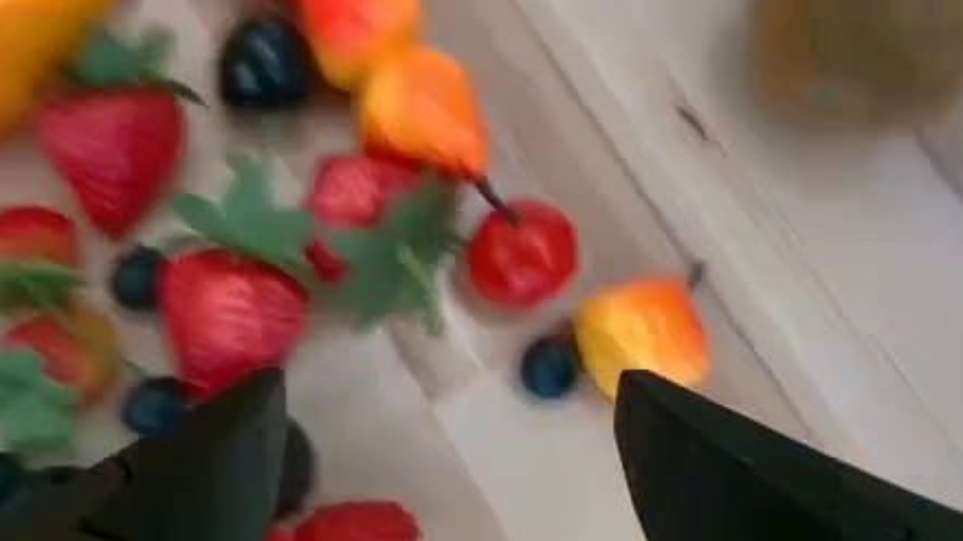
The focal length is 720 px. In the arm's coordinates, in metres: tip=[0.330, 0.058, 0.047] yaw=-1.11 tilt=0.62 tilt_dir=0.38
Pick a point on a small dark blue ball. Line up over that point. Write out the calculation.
Small dark blue ball: pixel (552, 357)
Going straight down, the gripper lands at: (414, 424)
Gap right in the image ≈ 0.031 m
Gap up in the image ≈ 0.015 m
Image right, in the arm's axes = (cos(yaw), sin(yaw)) = (cos(-1.11), sin(-1.11)) = (0.445, -0.896)
Image up, in the arm's axes = (-sin(yaw), cos(yaw)) = (0.896, 0.445)
Move = gap right · image right + gap up · image up = 0.031 · (0.445, -0.896) + 0.015 · (0.896, 0.445) = (0.027, -0.021) m
New position = tip + move = (0.330, 0.058) + (0.027, -0.021) = (0.357, 0.037) m
Distance to move = √(0.027² + (-0.021)²) = 0.034 m
Lined up to begin with (within 0.02 m)? 0.034 ≥ 0.02, so no
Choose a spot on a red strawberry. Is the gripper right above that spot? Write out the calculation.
Red strawberry: pixel (357, 537)
Going straight down, the gripper lands at: (414, 424)
Gap right in the image ≈ -0.013 m
Gap up in the image ≈ -0.024 m
Image right, in the arm's axes = (cos(yaw), sin(yaw)) = (cos(-1.11), sin(-1.11)) = (0.445, -0.896)
Image up, in the arm's axes = (-sin(yaw), cos(yaw)) = (0.896, 0.445)
Move = gap right · image right + gap up · image up = -0.013 · (0.445, -0.896) + (-0.024) · (0.896, 0.445) = (-0.027, 0.001) m
New position = tip + move = (0.330, 0.058) + (-0.027, 0.001) = (0.303, 0.059) m
Distance to move = √((-0.027)² + 0.001²) = 0.027 m
Lined up (within 0.02 m)? 0.027 ≥ 0.02, so no
